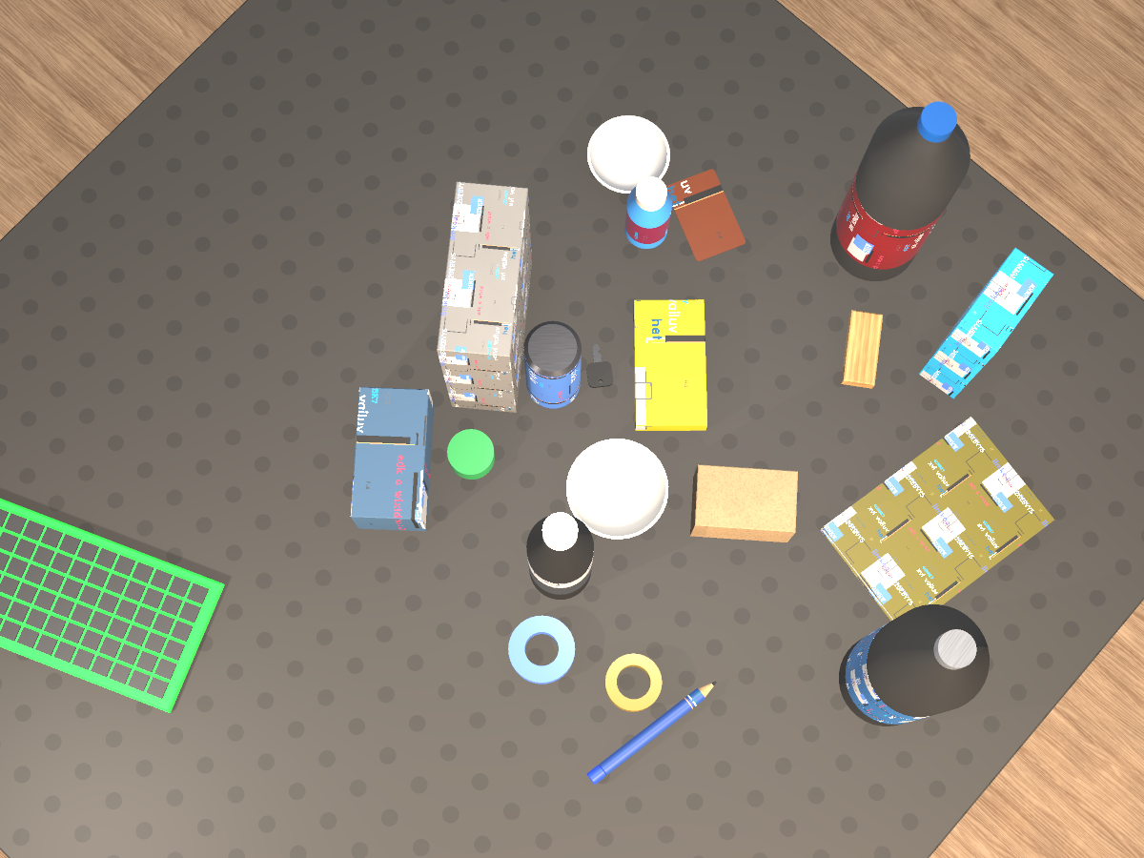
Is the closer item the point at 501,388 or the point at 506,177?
the point at 501,388

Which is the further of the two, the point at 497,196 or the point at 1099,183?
the point at 1099,183

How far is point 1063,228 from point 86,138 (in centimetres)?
154.6

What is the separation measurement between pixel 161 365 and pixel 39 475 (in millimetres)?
158

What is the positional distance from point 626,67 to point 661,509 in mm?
468

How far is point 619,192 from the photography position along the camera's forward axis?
173.6 cm

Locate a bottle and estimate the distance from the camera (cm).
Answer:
(648, 214), 166.3 cm

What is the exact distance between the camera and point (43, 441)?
1.700 metres

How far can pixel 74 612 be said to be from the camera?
164.7 cm

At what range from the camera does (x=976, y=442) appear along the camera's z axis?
1.689 meters

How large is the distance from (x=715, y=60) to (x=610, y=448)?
427 mm

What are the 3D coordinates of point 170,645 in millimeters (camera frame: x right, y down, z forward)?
(-379, 205, 1640)

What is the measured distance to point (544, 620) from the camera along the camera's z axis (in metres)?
1.646

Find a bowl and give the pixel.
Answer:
(627, 153)

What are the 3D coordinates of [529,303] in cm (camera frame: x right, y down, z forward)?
(-4.2, -12.5, 173.3)

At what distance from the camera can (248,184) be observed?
1759 mm

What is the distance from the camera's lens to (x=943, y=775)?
163.5 cm

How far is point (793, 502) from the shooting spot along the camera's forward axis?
5.334 ft

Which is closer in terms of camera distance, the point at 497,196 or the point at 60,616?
the point at 497,196
